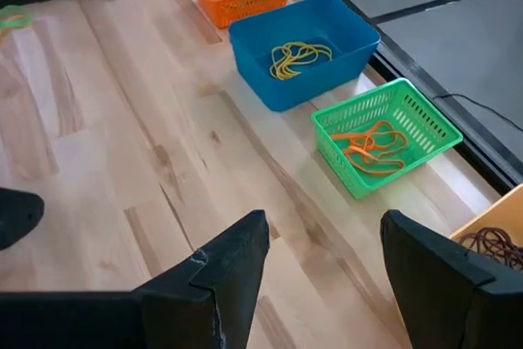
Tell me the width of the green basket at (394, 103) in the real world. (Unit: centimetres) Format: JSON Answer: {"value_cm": 15.1}
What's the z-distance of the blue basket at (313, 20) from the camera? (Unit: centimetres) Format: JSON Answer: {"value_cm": 49.9}
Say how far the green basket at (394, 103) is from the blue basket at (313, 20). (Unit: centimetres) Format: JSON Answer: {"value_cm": 19.4}
